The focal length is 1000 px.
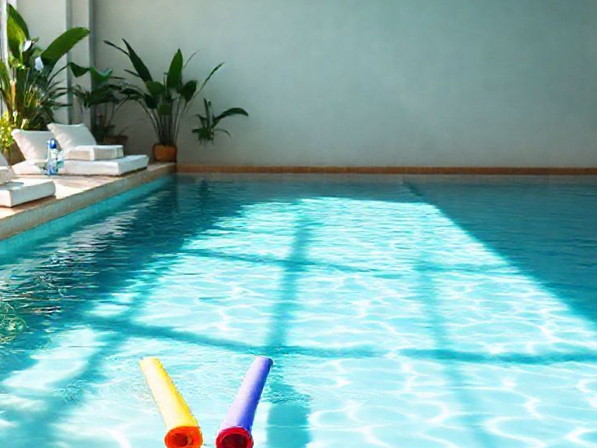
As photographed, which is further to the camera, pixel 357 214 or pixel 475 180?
pixel 475 180

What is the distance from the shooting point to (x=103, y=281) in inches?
268

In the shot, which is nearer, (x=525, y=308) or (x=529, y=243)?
(x=525, y=308)

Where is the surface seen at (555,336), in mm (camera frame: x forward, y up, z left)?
(5384, -598, -1364)

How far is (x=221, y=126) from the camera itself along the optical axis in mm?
17355

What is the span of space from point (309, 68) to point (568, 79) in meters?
4.41

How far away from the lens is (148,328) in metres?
5.44

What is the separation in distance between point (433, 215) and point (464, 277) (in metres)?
3.87

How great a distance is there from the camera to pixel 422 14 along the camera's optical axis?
17.2m

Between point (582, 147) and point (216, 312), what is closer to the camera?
point (216, 312)

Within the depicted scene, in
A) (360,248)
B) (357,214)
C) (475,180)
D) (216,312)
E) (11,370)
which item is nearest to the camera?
(11,370)

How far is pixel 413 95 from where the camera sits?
1736cm

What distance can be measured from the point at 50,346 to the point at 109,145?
9.89 meters

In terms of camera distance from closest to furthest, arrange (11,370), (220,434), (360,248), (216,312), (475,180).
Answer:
1. (220,434)
2. (11,370)
3. (216,312)
4. (360,248)
5. (475,180)

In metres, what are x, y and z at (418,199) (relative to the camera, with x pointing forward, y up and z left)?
(12.83, 0.31, -1.53)

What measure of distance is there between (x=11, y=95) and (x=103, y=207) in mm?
3231

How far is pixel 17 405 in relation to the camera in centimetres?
400

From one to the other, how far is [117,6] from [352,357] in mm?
13320

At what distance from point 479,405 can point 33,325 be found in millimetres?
2574

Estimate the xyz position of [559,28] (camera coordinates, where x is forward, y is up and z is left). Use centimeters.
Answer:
(1721, 330, -442)

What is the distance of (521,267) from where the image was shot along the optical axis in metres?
7.64

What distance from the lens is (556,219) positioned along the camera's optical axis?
1074cm

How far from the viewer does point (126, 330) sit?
17.6ft
